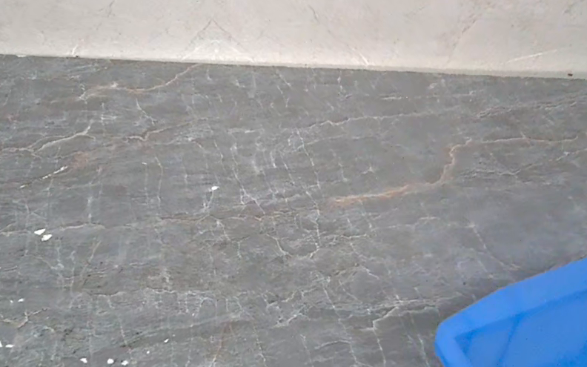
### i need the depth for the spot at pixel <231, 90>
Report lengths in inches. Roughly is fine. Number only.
17

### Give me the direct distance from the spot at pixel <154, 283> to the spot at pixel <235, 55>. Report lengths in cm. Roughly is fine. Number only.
26

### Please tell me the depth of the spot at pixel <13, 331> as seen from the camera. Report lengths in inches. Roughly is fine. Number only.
10

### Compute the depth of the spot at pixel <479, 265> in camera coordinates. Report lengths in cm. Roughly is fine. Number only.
28

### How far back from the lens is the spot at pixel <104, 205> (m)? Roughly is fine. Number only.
0.33

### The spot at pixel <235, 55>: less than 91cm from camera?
Yes

